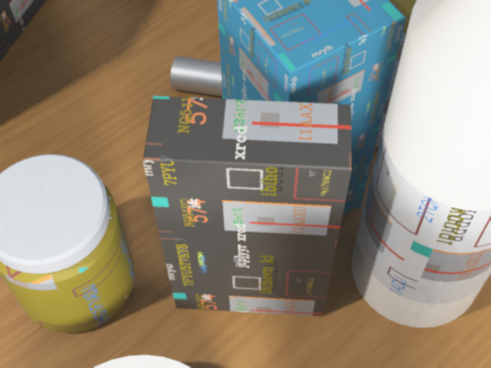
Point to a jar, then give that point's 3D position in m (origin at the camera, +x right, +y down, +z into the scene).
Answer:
(62,244), at (-0.102, 0.033, 0.420)

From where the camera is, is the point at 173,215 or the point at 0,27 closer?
the point at 173,215

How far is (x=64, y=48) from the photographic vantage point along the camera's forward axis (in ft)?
2.08

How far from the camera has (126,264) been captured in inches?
19.14

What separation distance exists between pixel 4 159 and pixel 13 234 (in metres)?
0.17

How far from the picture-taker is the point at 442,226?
38.8cm

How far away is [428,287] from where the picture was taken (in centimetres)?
44.9

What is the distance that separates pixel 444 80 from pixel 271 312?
24.1 cm

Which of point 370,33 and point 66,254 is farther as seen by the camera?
point 66,254

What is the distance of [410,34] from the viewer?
329 mm

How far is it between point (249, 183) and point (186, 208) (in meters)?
0.04

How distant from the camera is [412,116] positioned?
34.6 centimetres

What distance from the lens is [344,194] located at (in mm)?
371

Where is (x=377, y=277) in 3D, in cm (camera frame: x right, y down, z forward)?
(8.3, 5.9, 47.4)

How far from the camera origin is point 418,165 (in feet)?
1.19

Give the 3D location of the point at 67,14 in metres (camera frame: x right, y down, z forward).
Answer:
(-0.154, -0.146, 0.655)

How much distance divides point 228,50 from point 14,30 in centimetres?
27.5

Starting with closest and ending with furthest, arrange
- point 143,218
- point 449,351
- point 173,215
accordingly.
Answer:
point 173,215
point 449,351
point 143,218
